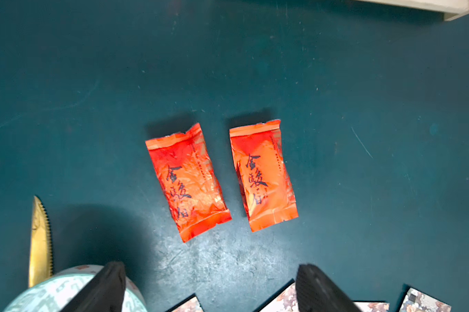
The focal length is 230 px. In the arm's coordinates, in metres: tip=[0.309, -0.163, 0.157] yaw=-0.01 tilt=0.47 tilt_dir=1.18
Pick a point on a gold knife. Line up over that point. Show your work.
Gold knife: at (41, 267)
Spot straight below the gripper: (187, 200)
Offset right in the image ≈ -0.136 m
Offset up in the image ≈ -0.060 m
Image right, in the arm's axes = (cos(yaw), sin(yaw)) = (cos(-0.01), sin(-0.01)) = (1.000, -0.010)
Image up, in the arm's axes = (-sin(yaw), cos(yaw)) = (0.010, 1.000)
Move = offset right × image right + offset up × image up = -0.136 × (1.000, -0.010) + (-0.060) × (0.010, 1.000) = (-0.137, -0.059) m
New position = tip + move = (0.309, -0.163) + (-0.137, -0.059) = (0.172, -0.222) m
Length of the move = √((-0.137)² + (-0.059)²) = 0.149 m
Already lined up (within 0.02 m)? 0.149 ≥ 0.02, so no
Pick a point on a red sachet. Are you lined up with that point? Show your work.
Red sachet: at (179, 154)
Spot straight below the gripper: (187, 200)
Offset right in the image ≈ -0.007 m
Offset up in the image ≈ 0.040 m
Image right, in the arm's axes = (cos(yaw), sin(yaw)) = (cos(-0.01), sin(-0.01)) = (1.000, -0.010)
Image up, in the arm's axes = (-sin(yaw), cos(yaw)) = (0.010, 1.000)
Move = offset right × image right + offset up × image up = -0.007 × (1.000, -0.010) + 0.040 × (0.010, 1.000) = (-0.007, 0.040) m
New position = tip + move = (0.309, -0.163) + (-0.007, 0.040) = (0.302, -0.123) m
Length of the move = √((-0.007)² + 0.040²) = 0.041 m
Lined up (within 0.02 m)? 0.041 ≥ 0.02, so no
